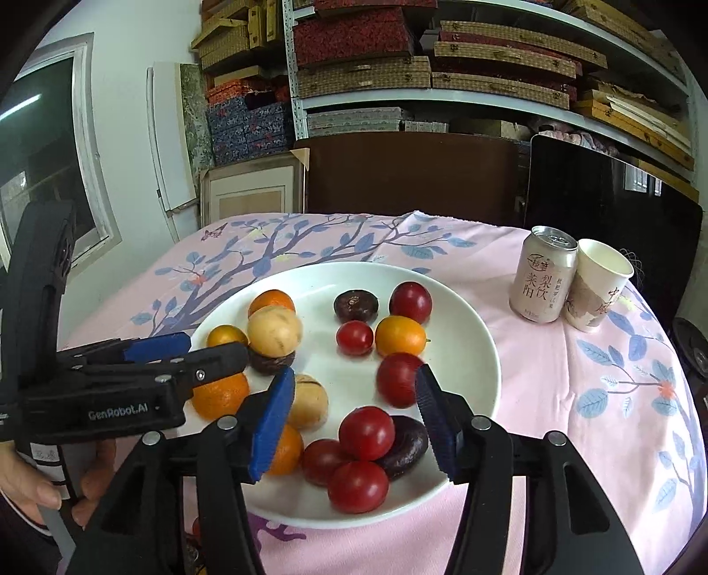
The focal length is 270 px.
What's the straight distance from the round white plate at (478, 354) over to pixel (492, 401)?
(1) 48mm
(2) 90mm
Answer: (1) 48mm
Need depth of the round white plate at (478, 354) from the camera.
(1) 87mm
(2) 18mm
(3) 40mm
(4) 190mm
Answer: (4) 190mm
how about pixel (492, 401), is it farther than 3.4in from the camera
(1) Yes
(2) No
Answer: (1) Yes
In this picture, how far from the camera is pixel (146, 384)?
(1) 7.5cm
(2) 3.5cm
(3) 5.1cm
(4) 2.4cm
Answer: (1) 7.5cm
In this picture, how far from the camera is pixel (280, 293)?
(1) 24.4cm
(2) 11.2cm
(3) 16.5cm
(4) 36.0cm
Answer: (1) 24.4cm
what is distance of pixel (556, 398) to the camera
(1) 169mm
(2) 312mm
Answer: (1) 169mm
